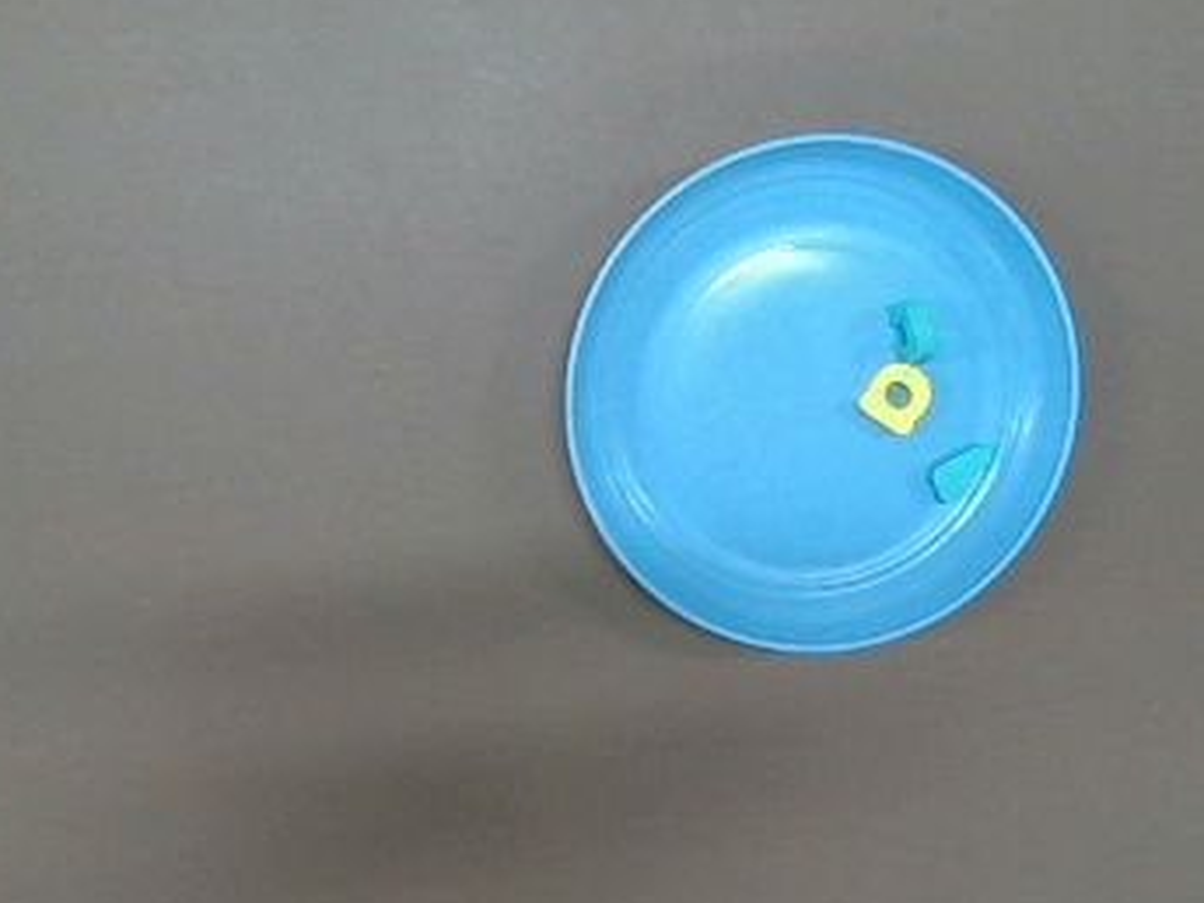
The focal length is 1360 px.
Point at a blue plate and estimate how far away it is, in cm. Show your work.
Location: (775, 516)
Opposite edges: (822, 134), (822, 649)
Size in the image = 649 − 134 = 515 px
Real size ≈ 19.7 cm
Depth = focal length × real size ÷ size in the image = 1360 × 19.7 ÷ 515 = 52.0 cm
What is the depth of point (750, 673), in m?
0.56
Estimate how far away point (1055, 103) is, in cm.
52.0
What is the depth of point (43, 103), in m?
0.51
